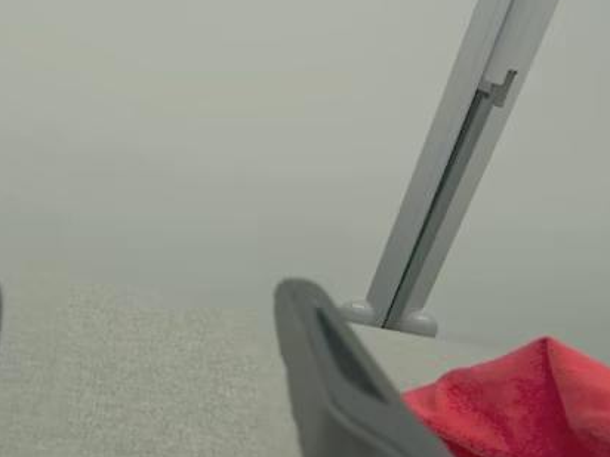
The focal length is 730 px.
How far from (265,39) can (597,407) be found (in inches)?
19.11

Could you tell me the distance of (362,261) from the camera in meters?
0.77

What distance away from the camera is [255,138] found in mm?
700

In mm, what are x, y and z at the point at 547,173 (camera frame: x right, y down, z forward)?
(229, -52, 762)

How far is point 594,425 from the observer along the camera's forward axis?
25.0 centimetres

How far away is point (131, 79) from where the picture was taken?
0.66 metres

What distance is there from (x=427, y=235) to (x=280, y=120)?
199 millimetres

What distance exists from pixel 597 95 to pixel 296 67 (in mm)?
280

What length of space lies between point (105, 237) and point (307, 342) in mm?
656

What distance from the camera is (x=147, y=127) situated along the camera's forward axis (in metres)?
0.68

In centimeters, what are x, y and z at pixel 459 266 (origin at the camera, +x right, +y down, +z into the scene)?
(15.5, 4.1, 79.2)

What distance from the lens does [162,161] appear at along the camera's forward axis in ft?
2.27

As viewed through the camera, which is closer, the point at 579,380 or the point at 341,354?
the point at 341,354

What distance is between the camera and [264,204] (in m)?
0.73

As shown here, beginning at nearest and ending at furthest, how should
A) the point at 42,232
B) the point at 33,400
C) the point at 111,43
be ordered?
the point at 33,400 < the point at 111,43 < the point at 42,232

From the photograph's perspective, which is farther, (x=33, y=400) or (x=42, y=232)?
(x=42, y=232)

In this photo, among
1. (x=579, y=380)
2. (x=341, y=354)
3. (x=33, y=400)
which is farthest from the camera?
(x=33, y=400)

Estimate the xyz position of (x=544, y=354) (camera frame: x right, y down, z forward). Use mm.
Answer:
(86, 47, 287)

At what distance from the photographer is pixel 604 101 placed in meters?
0.74

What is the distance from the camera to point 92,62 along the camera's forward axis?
646 millimetres

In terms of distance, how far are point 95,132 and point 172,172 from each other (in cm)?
8.4

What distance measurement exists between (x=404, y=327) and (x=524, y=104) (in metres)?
0.26
